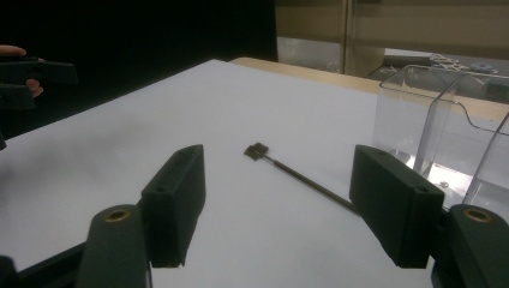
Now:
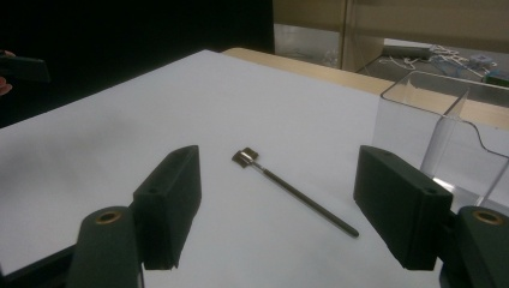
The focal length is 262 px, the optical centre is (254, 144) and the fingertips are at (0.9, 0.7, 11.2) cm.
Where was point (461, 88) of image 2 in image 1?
[453, 76]
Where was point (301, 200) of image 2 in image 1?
[311, 187]
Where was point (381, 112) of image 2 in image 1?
[380, 106]
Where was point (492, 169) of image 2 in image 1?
[481, 148]
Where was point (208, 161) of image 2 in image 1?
[220, 156]
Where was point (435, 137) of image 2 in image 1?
[428, 121]
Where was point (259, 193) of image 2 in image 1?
[270, 182]
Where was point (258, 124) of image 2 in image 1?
[267, 122]
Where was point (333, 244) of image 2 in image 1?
[341, 227]
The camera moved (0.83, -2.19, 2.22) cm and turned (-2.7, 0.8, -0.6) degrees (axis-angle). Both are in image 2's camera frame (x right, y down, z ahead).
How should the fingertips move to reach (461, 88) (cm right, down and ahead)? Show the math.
Match in image 1: (453, 76)
Lens distortion: small
Corrected for the turn = (453, 76) rotated by (2.7, -0.8, 0.6) degrees = (451, 66)
Shift in y = 66 − 88 = -22 px
Pixels from centre = 66 − 144 = -78 px
Depth = (focal length × move down − pixels from centre × move ahead) ÷ shift = (262 × (-2.19) − (-78) × 2.22) ÷ (-22) = (-573.78 − (-173.16)) ÷ (-22) = -400.62 ÷ (-22) = 18.2 cm
Right of the camera ≈ 14.6 cm
Down from the camera ≈ -3.9 cm
Offset = (right, down, depth) − fingertips = (14.6, -3.9, 18.2) − (0.9, 0.7, 11.2) = (13.7, -4.6, 7.0) cm
Is that point where the fingertips would close? no
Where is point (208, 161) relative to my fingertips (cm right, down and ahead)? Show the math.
Match in image 1: (220, 156)
Lens distortion: small
Corrected for the turn = (220, 156) rotated by (2.7, -0.8, 0.6) degrees = (216, 143)
Shift in y = 143 − 161 = -18 px
Pixels from centre = 143 − 144 = -1 px
Depth = (focal length × move down − pixels from centre × move ahead) ÷ shift = (262 × (-2.19) − (-1) × 2.22) ÷ (-18) = (-573.78 − (-2.22)) ÷ (-18) = -571.56 ÷ (-18) = 31.8 cm
Right of the camera = (x − centre x) × depth ÷ focal length = (208 − 254) × 31.8 ÷ 262 = -5.6 cm
Down from the camera = (y − centre y) × depth ÷ focal length = (161 − 144) × 31.8 ÷ 262 = 2.1 cm
Offset = (right, down, depth) − fingertips = (-5.6, 2.1, 31.8) − (0.9, 0.7, 11.2) = (-6.5, 1.4, 20.6) cm
Is that point where the fingertips would close? no
